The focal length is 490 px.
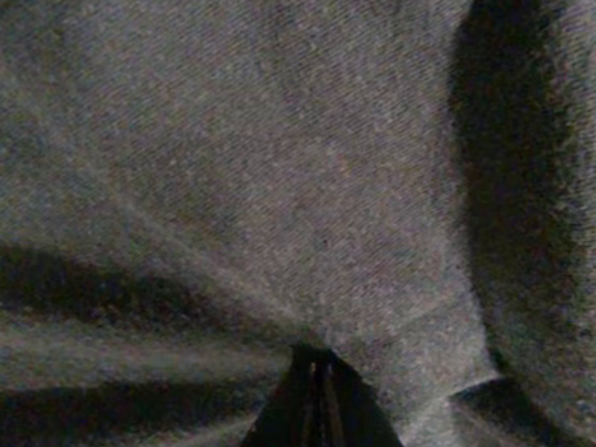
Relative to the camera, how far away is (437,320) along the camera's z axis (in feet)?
0.36

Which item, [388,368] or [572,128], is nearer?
[572,128]

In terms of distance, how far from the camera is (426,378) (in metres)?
0.11

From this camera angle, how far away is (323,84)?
9.2cm

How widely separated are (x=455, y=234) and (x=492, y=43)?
1.55 inches

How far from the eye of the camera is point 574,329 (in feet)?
0.34

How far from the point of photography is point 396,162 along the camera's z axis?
100 millimetres

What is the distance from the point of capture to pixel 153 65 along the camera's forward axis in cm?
9.2

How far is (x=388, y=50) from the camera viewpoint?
0.09m

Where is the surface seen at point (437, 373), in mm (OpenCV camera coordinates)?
(32, 34, 112)

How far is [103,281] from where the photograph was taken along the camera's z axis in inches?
4.50

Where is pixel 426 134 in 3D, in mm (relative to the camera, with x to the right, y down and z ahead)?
(26, -18, 98)

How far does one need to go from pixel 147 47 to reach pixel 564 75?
77 millimetres

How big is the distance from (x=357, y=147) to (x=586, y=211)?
47 mm

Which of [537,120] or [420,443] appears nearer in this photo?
[537,120]

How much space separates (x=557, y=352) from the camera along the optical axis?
0.11m

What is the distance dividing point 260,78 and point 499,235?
0.194 feet

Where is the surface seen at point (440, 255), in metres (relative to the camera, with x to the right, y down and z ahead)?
(0.031, 0.007, 0.106)

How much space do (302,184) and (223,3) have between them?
37 millimetres

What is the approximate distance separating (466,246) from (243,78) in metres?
0.06
